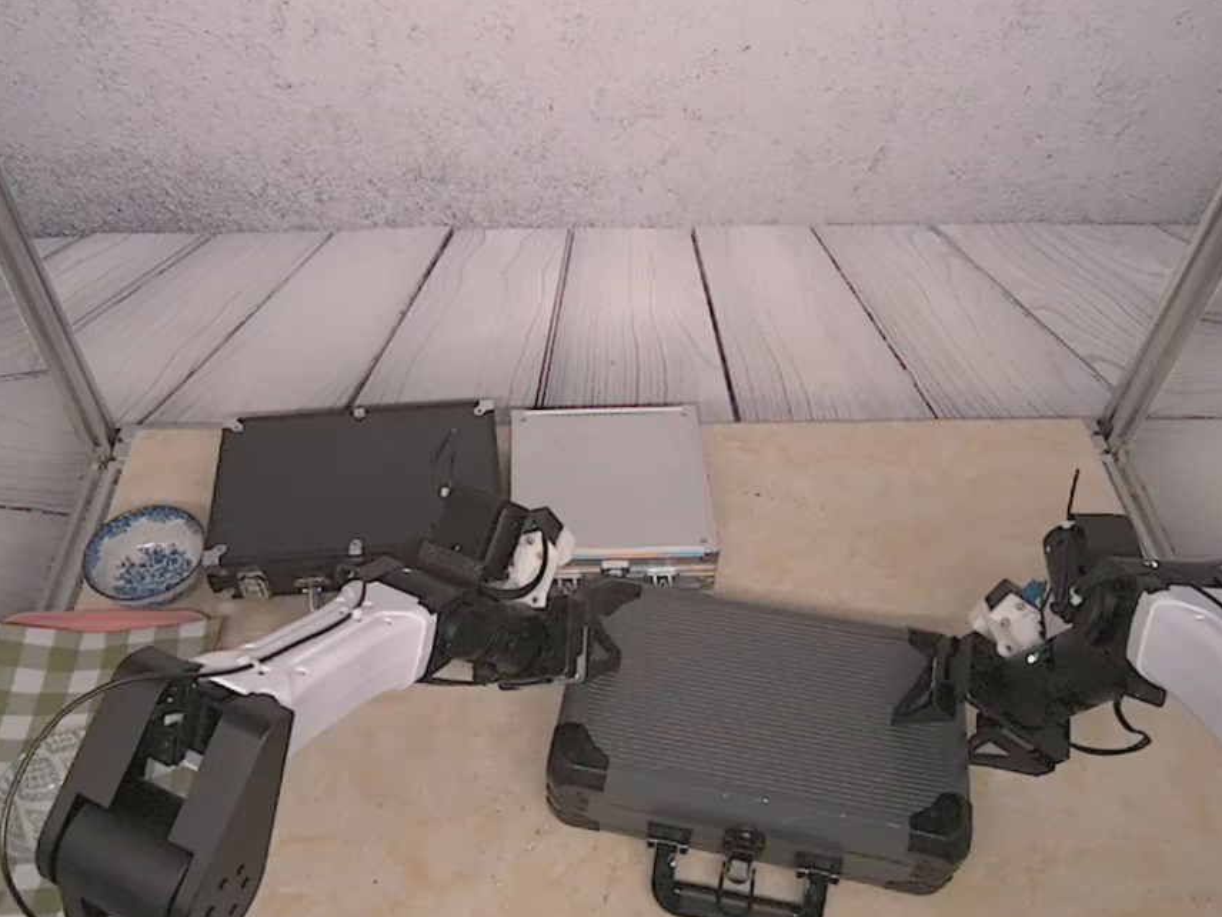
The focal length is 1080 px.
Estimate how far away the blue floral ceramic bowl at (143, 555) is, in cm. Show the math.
Real size ≈ 11.4 cm
Endpoints: (83, 555), (203, 555)
Size in the image = 203 − 83 = 120 px
Depth = focal length × real size / size in the image = 1080 × 11.4 / 120 = 102.6 cm
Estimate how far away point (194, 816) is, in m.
0.502
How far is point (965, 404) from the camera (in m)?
1.258
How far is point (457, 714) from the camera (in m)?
0.998
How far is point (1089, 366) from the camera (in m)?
1.214
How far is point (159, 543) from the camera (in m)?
1.106
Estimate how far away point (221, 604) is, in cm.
107.9
